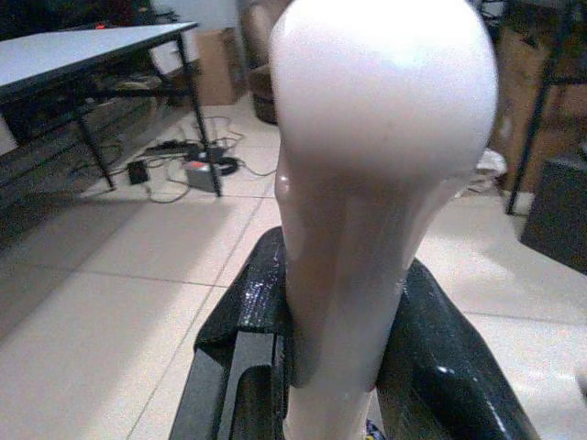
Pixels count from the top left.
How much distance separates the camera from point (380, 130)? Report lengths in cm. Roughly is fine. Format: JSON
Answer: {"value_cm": 6}
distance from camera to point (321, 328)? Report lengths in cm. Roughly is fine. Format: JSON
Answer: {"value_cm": 6}
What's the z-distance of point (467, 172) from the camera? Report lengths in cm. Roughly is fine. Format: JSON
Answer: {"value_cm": 6}
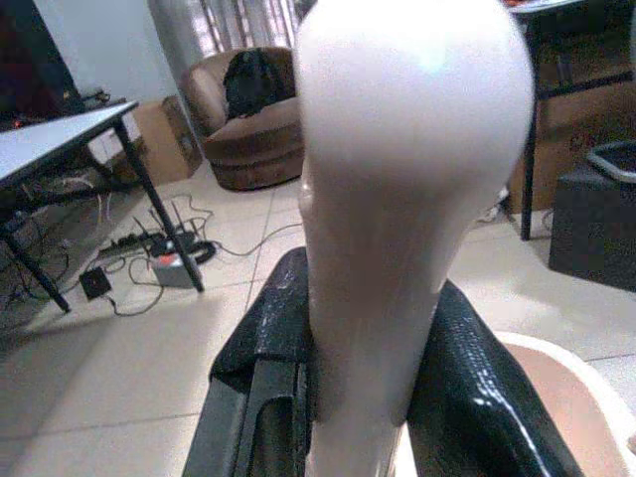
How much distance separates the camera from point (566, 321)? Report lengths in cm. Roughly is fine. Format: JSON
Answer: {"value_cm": 93}
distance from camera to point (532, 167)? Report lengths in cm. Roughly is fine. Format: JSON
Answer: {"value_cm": 108}
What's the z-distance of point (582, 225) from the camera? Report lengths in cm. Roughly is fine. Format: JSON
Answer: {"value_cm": 96}
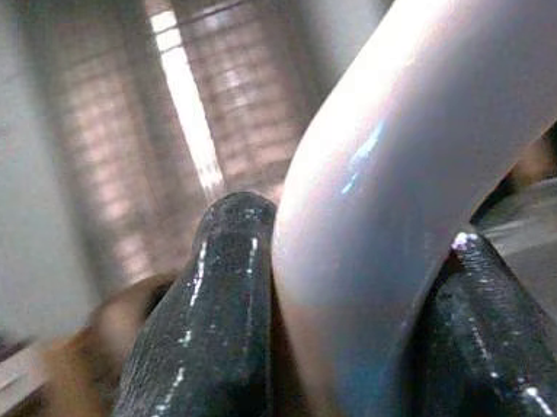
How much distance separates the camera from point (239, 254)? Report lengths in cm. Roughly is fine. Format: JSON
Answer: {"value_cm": 7}
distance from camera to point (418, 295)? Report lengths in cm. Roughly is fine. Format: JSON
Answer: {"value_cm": 7}
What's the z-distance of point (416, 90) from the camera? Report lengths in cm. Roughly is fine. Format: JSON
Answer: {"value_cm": 6}
